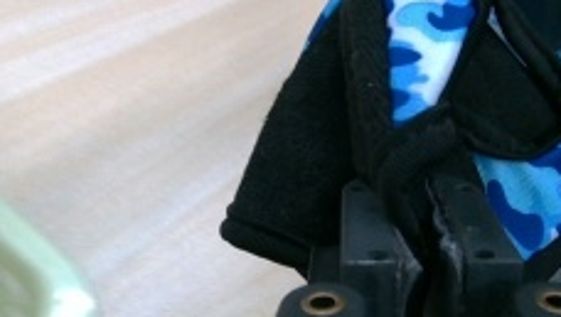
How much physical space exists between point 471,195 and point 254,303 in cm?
12.5

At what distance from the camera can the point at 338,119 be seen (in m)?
0.104

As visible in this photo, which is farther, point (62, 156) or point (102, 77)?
point (102, 77)

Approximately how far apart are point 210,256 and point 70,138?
72 millimetres

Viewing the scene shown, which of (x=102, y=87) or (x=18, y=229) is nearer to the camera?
(x=18, y=229)

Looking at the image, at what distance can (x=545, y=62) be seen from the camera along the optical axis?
105 millimetres

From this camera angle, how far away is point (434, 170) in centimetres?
9.0

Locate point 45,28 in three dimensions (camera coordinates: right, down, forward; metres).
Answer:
(-0.100, -0.056, 0.252)

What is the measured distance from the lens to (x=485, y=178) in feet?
0.326

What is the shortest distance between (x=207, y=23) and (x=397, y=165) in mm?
215

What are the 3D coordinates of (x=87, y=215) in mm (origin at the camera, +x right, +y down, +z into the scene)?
(-67, 20, 200)

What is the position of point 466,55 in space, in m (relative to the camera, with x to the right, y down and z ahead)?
(0.035, -0.020, 0.098)

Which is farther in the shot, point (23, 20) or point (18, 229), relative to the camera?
point (23, 20)

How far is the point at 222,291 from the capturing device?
19.3 cm

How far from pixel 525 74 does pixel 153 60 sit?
0.616 ft

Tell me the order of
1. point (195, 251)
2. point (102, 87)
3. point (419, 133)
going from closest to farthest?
point (419, 133), point (195, 251), point (102, 87)

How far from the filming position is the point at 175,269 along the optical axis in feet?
0.638

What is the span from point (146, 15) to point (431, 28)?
0.204 metres

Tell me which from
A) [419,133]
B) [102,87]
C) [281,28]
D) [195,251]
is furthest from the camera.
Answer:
[281,28]

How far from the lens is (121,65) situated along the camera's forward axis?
9.82 inches

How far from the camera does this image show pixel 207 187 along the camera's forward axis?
0.219m

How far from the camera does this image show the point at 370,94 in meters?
0.094

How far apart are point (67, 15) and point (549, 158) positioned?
8.93 inches
